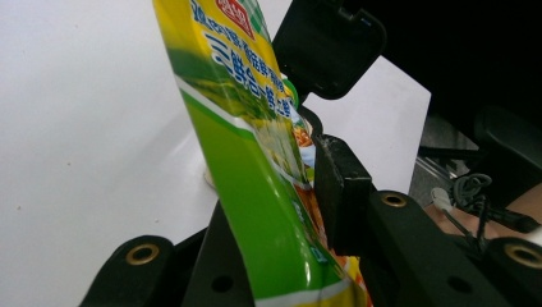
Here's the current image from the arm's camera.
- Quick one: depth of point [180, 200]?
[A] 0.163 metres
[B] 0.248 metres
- B
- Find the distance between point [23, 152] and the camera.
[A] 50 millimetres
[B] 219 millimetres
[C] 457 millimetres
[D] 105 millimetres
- B
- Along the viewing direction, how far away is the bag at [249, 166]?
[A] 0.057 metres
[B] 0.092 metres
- A
